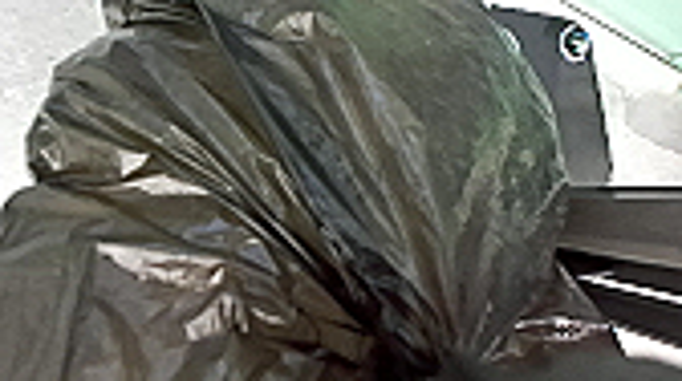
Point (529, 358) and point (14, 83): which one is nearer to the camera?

Point (529, 358).

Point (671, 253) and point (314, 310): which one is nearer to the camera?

Point (314, 310).

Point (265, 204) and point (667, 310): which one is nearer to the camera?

Point (265, 204).

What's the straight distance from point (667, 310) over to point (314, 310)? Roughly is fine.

17 cm.

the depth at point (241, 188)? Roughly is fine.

13 cm.

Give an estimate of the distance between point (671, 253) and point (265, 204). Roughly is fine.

17 cm.

